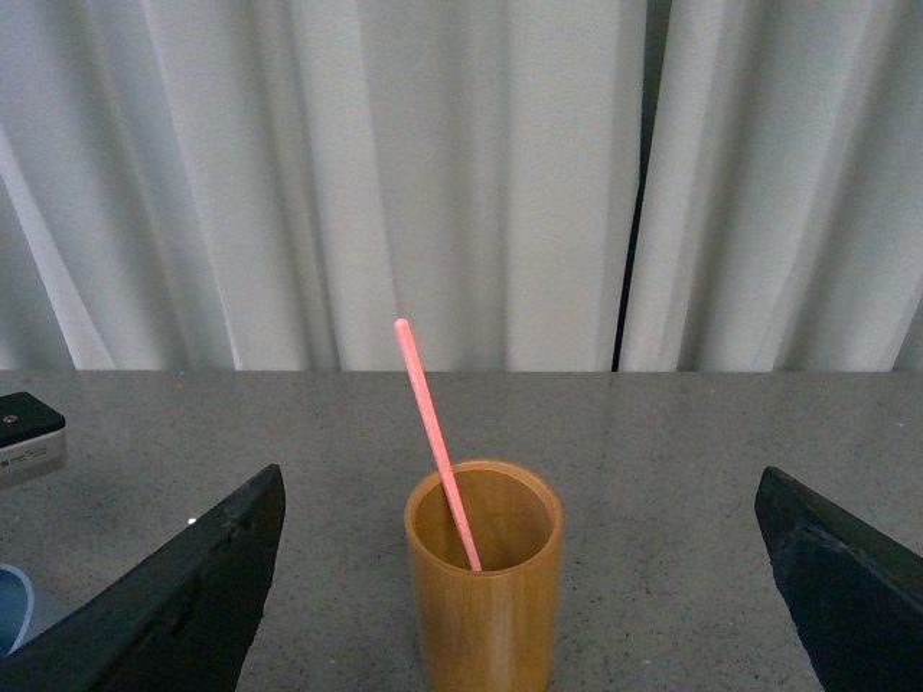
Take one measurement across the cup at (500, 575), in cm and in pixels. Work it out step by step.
True size ≈ 7.4 cm
Edges: (411, 575), (558, 575)
Apparent size = 558 - 411 = 147 px
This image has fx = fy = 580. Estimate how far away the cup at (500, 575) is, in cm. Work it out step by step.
Distance from the camera = focal length * true size / apparent size = 580 * 7.4 / 147 = 29.2 cm
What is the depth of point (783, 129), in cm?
52.9
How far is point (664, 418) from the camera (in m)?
0.58
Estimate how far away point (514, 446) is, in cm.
54.8
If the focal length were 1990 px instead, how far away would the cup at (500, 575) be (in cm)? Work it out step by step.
Distance from the camera = focal length * true size / apparent size = 1990 * 7.4 / 147 = 100.2 cm
